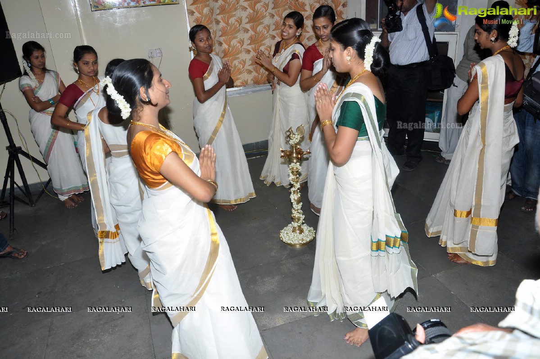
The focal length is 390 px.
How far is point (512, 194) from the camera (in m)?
3.58
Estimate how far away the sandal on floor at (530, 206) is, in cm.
334.0
